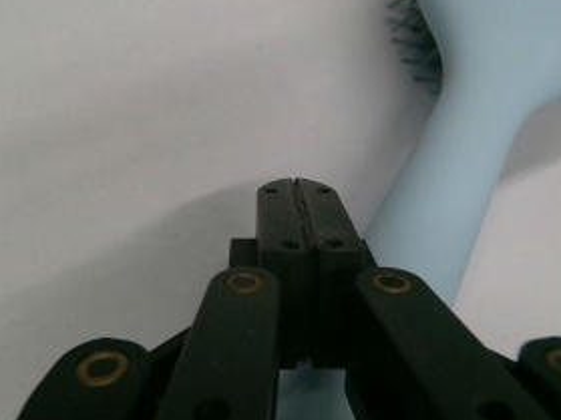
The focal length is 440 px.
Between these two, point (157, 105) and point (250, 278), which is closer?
point (250, 278)

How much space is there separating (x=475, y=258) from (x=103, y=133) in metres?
0.110

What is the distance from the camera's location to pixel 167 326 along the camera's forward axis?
108 mm

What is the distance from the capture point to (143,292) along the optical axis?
109mm

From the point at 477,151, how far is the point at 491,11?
34 mm

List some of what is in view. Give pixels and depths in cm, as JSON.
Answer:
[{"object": "brush handle", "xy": [459, 177], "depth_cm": 10.5}]

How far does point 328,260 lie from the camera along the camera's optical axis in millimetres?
76

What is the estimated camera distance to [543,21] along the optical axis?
10.5cm

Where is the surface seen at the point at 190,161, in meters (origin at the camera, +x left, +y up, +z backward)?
(0.025, 0.013, -0.119)

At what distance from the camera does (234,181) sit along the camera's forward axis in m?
0.120

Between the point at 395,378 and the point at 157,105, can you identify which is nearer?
the point at 395,378

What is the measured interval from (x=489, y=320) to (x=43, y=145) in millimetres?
131

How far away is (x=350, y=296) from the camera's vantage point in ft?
0.246

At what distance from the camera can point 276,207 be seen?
9.2 cm

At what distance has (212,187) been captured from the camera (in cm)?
11.8

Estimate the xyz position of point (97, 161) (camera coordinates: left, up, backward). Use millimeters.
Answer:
(49, 13, -114)

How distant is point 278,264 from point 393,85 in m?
0.083

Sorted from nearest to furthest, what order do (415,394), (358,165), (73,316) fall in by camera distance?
(415,394) < (73,316) < (358,165)
